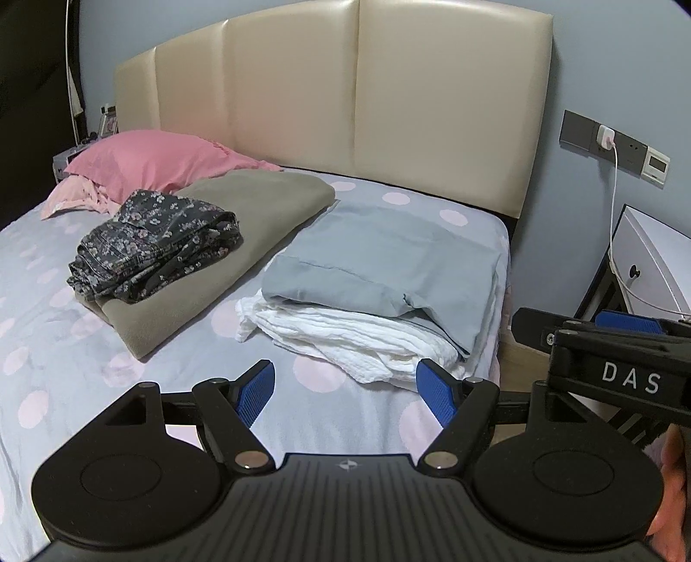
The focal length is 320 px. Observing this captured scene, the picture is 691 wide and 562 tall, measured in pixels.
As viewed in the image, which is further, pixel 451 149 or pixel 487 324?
pixel 451 149

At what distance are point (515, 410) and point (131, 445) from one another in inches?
4.25

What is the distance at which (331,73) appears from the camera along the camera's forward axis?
743 mm

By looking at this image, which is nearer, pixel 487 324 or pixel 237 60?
pixel 487 324

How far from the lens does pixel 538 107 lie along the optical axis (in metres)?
0.594

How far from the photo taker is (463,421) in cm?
7.4

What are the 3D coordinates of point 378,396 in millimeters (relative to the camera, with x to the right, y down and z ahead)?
(34, 124, 352)

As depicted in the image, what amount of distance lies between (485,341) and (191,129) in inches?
48.94

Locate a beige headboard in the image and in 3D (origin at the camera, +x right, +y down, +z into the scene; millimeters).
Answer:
[388, 95], at (104, -501, 729)

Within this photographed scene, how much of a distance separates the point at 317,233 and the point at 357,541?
0.455m

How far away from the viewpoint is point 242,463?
0.190ft

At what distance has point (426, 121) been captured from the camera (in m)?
0.733

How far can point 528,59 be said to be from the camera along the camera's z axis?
52.5 cm

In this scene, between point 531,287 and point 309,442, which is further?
point 531,287

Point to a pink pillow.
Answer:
(160,164)

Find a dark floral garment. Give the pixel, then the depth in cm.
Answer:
(151, 246), 38.7 cm

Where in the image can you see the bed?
[52, 346]

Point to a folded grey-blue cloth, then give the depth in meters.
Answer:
(388, 263), 0.412 meters

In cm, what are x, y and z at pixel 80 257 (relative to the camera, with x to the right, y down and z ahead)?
(-43.1, -4.9, 38.1)

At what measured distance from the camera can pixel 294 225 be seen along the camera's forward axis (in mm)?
583

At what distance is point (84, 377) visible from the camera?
12.11 inches

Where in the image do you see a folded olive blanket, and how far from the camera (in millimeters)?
[245,228], 519 millimeters

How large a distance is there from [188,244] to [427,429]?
399mm
